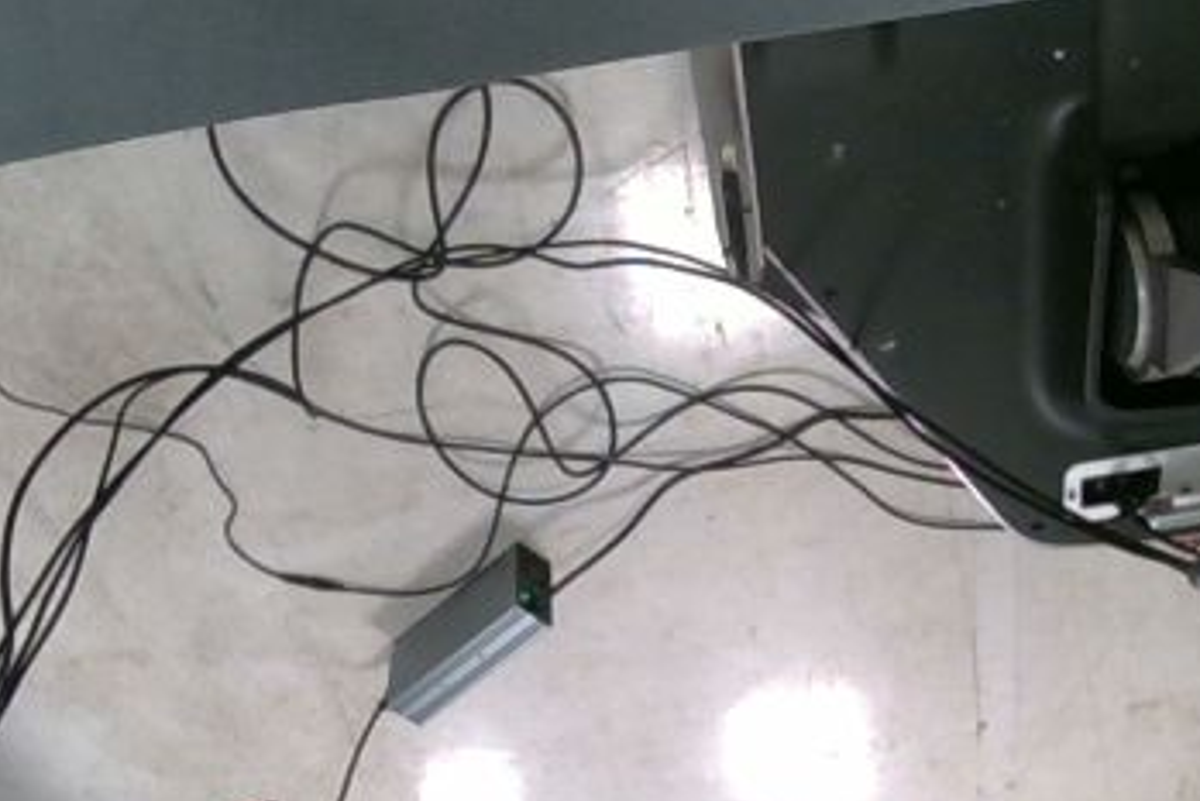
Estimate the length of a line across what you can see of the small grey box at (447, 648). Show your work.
Actual size ≈ 22.4 cm
Edge pixels: (386, 697), (548, 569)
Size in pixels = √((548 - 386)² + (697 - 569)²) = 206 px
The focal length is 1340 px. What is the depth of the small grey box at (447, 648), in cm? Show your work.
Distance = focal length × actual size / size in pixels = 1340 × 22.4 / 206 = 145.7 cm
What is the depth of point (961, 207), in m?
0.877
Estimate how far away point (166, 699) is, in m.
1.576
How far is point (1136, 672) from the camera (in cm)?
165.0
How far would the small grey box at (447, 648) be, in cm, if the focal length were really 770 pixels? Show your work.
Distance = focal length × actual size / size in pixels = 770 × 22.4 / 206 = 83.7 cm
